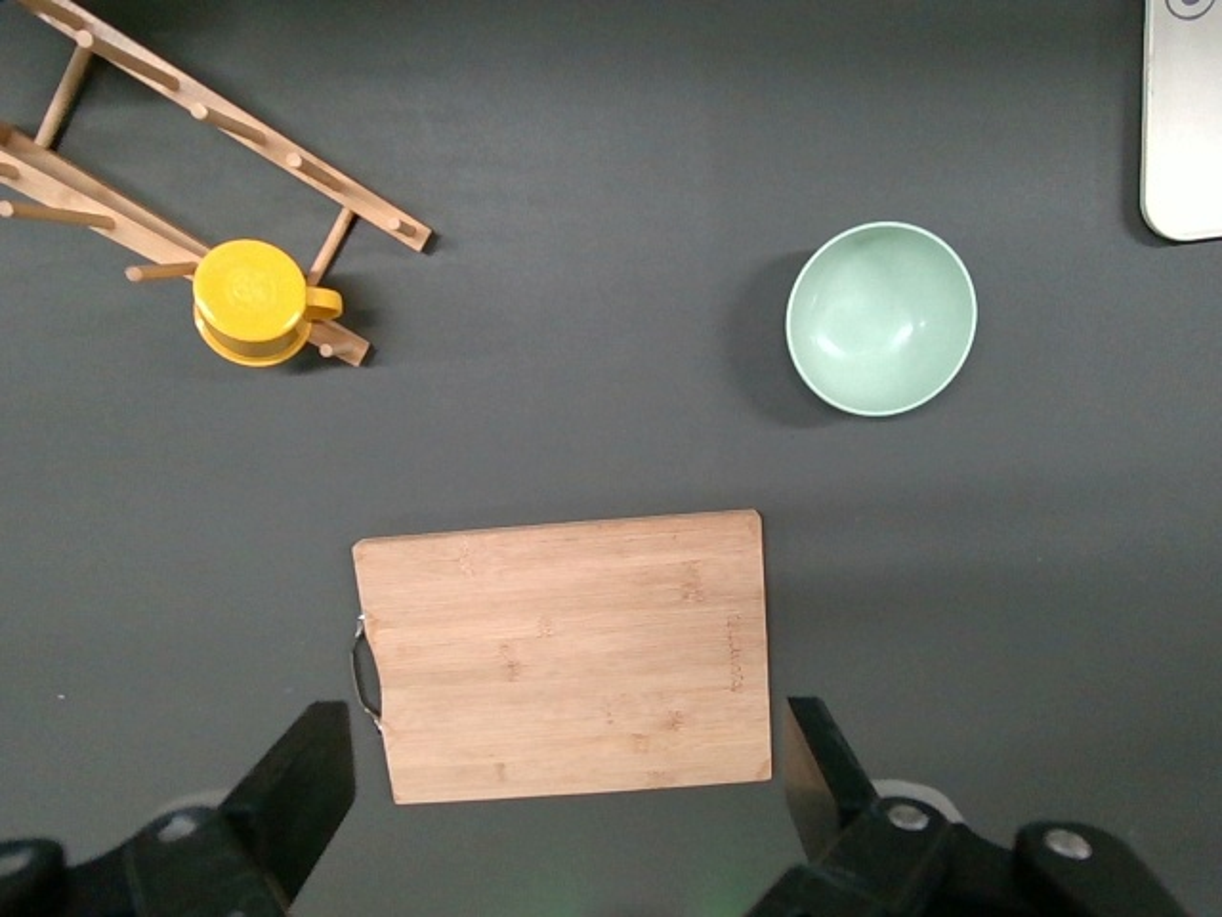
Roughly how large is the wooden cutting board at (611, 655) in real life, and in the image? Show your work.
Actual span ~ 32.4 cm
Edge pixels: (378, 673), (764, 644)
Span in pixels = sqrt((764 - 378)**2 + (673 - 644)**2) = 387 px
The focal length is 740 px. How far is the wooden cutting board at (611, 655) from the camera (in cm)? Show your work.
Depth = focal length * actual span / span in pixels = 740 * 32.4 / 387 = 62.0 cm
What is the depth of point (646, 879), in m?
0.671
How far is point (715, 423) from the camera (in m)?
0.591
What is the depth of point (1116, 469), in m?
0.594
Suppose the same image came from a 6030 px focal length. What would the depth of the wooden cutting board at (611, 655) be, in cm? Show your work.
Depth = focal length * actual span / span in pixels = 6030 * 32.4 / 387 = 504.8 cm
